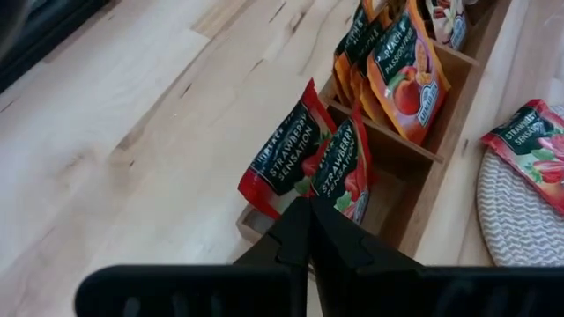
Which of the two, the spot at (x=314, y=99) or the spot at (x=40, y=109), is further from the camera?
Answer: the spot at (x=40, y=109)
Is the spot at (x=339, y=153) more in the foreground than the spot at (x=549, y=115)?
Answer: yes
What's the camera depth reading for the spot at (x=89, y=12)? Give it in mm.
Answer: 229 mm
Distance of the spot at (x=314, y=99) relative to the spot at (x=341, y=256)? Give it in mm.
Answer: 94 mm
